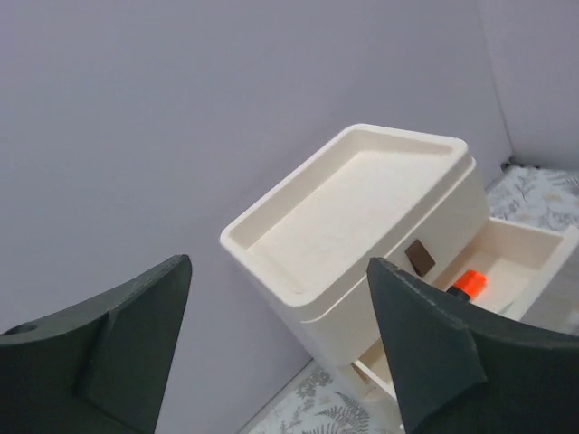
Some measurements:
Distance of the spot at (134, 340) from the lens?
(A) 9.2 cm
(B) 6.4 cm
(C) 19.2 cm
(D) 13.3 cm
(A)
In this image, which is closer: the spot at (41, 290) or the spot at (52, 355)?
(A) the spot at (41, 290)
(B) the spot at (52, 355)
(B)
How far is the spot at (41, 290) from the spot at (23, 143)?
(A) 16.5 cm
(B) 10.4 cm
(A)
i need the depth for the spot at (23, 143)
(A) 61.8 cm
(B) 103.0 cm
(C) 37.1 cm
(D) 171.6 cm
(C)
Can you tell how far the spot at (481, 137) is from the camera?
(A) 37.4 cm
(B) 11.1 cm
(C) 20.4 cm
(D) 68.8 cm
(D)
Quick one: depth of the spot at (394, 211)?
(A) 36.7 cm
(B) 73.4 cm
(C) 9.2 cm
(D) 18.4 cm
(A)
